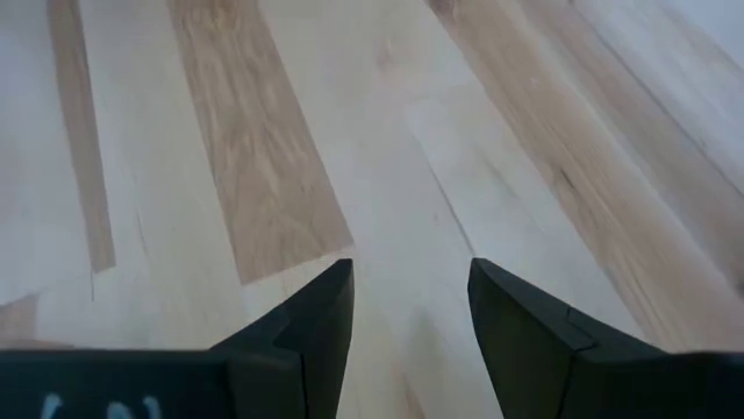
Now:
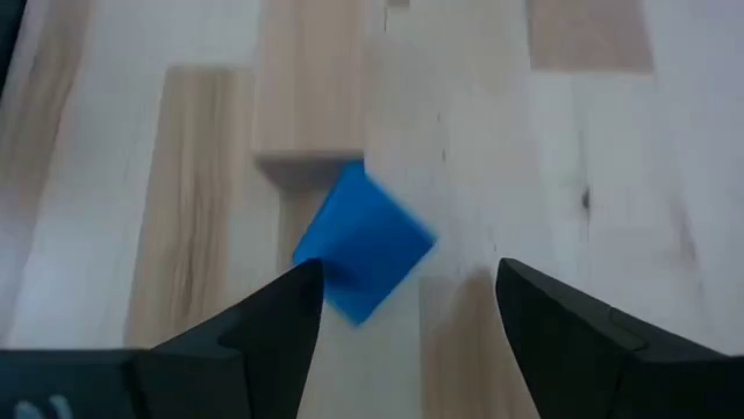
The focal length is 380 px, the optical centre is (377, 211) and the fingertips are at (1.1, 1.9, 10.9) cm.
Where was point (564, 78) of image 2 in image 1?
[274, 279]
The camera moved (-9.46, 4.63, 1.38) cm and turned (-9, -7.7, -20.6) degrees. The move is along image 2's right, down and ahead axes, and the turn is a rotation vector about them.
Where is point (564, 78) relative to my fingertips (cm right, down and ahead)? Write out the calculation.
Same point in image 1: (274, 279)
Lens distortion: small
Corrected for the turn = (274, 279) rotated by (9, 7.7, 20.6) degrees = (321, 189)
Shift in x = 321 - 564 = -243 px
Pixels from centre = 321 - 377 = -56 px
Depth = (focal length * move right - pixels from centre * move ahead) / shift = (380 * (-9.46) - (-56) * 1.38) / (-243) = (-3594.8 - (-77.28)) / (-243) = -3517.52 / (-243) = 14.5 cm
Right of the camera = (x - centre x) * depth / focal length = (564 - 377) * 14.5 / 380 = 7.1 cm
Down from the camera = (y - centre y) * depth / focal length = (78 - 211) * 14.5 / 380 = -5.1 cm
Offset = (right, down, depth) - fingertips = (7.1, -5.1, 14.5) - (1.1, 1.9, 10.9) = (6.0, -7.0, 3.6) cm
Would the fingertips close on that exact spot? no
